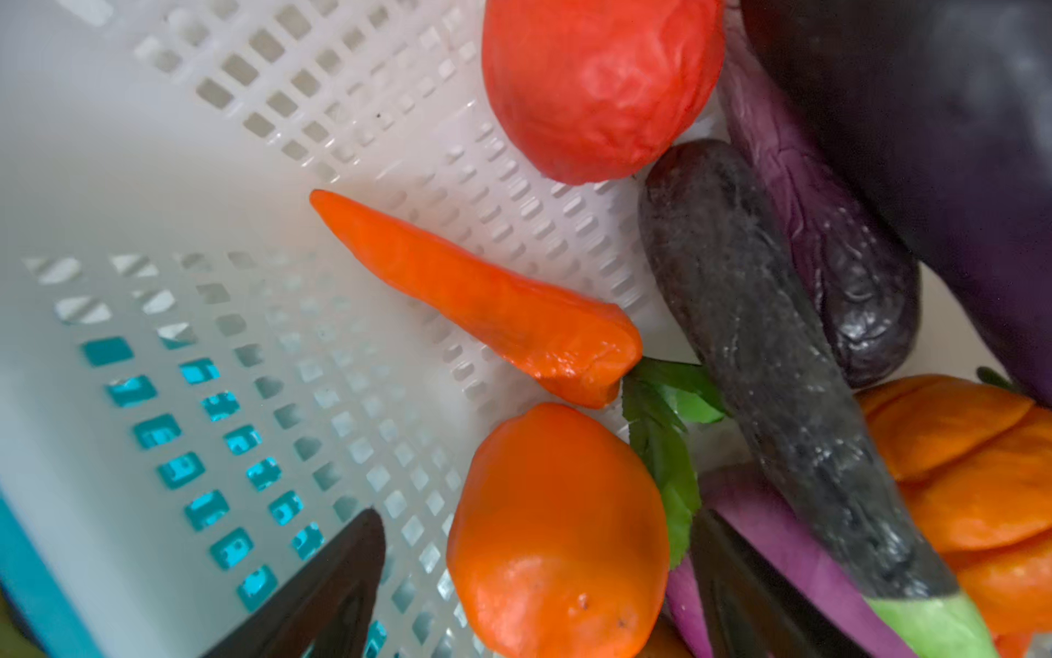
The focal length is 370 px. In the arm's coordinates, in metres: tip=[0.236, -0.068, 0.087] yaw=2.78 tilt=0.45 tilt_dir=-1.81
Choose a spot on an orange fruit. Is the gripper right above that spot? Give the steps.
Orange fruit: pixel (556, 556)
Going straight down, the gripper lands at: (536, 513)
Offset right in the picture ≈ 0.006 m
Offset up in the picture ≈ -0.010 m
Picture right, in the arm's axes = (cos(yaw), sin(yaw)) = (cos(2.78), sin(2.78)) = (-0.935, 0.354)
Picture up, in the arm's axes = (-sin(yaw), cos(yaw)) = (-0.354, -0.935)
Move = offset right · picture right + offset up · picture up = 0.006 · (-0.935, 0.354) + (-0.010) · (-0.354, -0.935) = (-0.002, 0.011) m
New position = tip + move = (0.236, -0.068) + (-0.002, 0.011) = (0.234, -0.057) m
Distance to move = √((-0.002)² + 0.011²) = 0.011 m
Lined up (within 0.02 m)? 0.011 < 0.02, so yes
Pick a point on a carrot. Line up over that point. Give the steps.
Carrot: pixel (564, 336)
Going straight down, the gripper lands at: (536, 513)
Offset right in the picture ≈ 0.008 m
Offset up in the picture ≈ 0.044 m
Picture right, in the arm's axes = (cos(yaw), sin(yaw)) = (cos(2.78), sin(2.78)) = (-0.935, 0.354)
Picture up, in the arm's axes = (-sin(yaw), cos(yaw)) = (-0.354, -0.935)
Move = offset right · picture right + offset up · picture up = 0.008 · (-0.935, 0.354) + 0.044 · (-0.354, -0.935) = (-0.023, -0.038) m
New position = tip + move = (0.236, -0.068) + (-0.023, -0.038) = (0.213, -0.106) m
Distance to move = √((-0.023)² + (-0.038)²) = 0.044 m
Lined up before the move (within 0.02 m)? 0.044 ≥ 0.02, so no
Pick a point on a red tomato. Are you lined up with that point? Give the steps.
Red tomato: pixel (600, 74)
Going straight down, the gripper lands at: (536, 513)
Offset right in the picture ≈ 0.017 m
Offset up in the picture ≈ 0.109 m
Picture right, in the arm's axes = (cos(yaw), sin(yaw)) = (cos(2.78), sin(2.78)) = (-0.935, 0.354)
Picture up, in the arm's axes = (-sin(yaw), cos(yaw)) = (-0.354, -0.935)
Move = offset right · picture right + offset up · picture up = 0.017 · (-0.935, 0.354) + 0.109 · (-0.354, -0.935) = (-0.054, -0.096) m
New position = tip + move = (0.236, -0.068) + (-0.054, -0.096) = (0.182, -0.164) m
Distance to move = √((-0.054)² + (-0.096)²) = 0.110 m
Lined up (within 0.02 m)? 0.110 ≥ 0.02, so no
